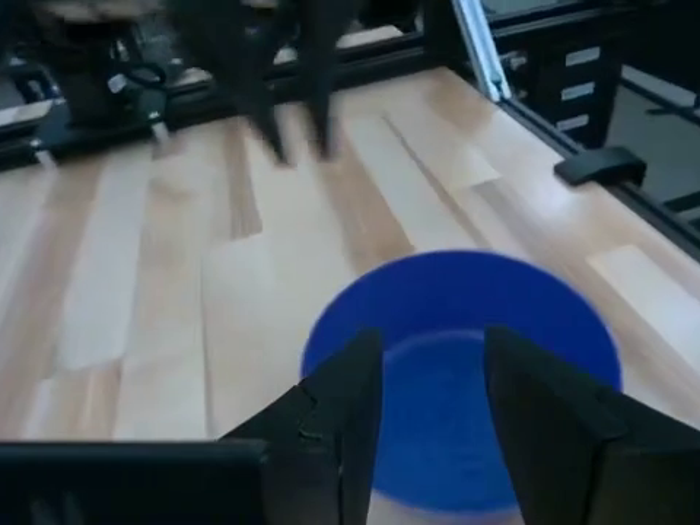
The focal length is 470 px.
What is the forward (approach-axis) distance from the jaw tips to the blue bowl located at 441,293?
around 12.5cm
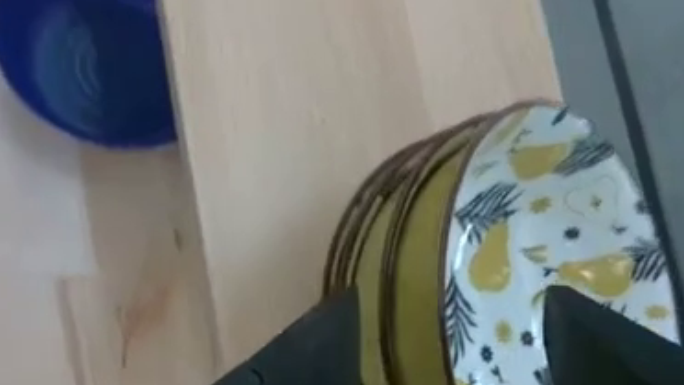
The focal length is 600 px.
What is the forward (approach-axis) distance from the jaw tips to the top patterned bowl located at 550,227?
around 9.5cm
